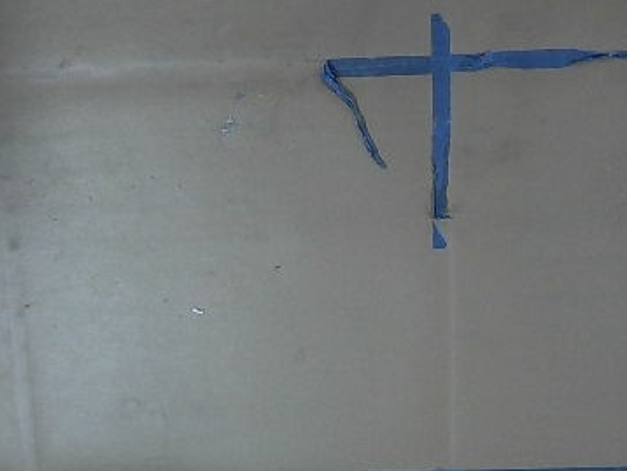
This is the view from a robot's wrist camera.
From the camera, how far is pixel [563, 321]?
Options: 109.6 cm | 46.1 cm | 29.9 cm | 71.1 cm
46.1 cm
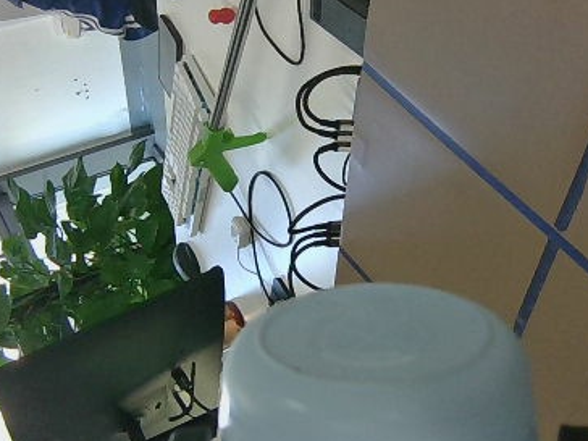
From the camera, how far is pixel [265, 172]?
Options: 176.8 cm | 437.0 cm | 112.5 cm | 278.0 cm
112.5 cm
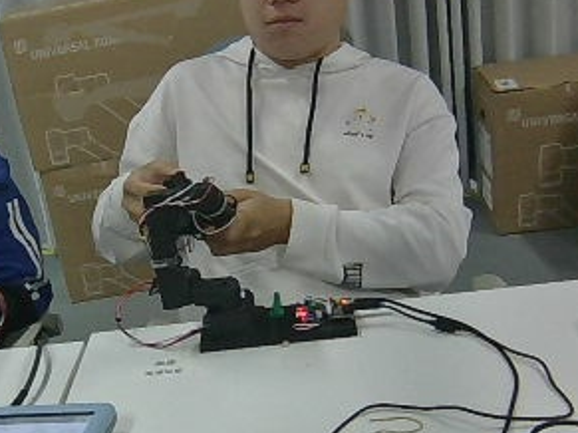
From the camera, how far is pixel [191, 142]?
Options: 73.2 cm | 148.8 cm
148.8 cm
